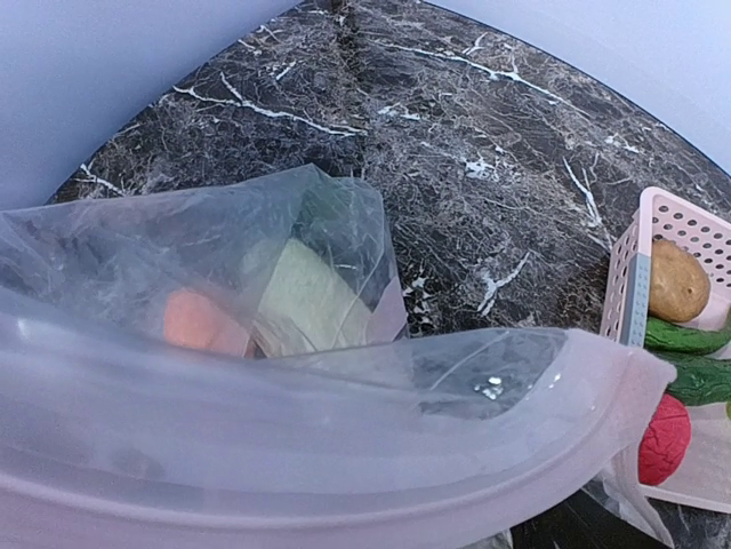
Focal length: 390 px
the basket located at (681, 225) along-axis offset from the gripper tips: 16.6 centimetres
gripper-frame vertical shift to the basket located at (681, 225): up 2.2 centimetres
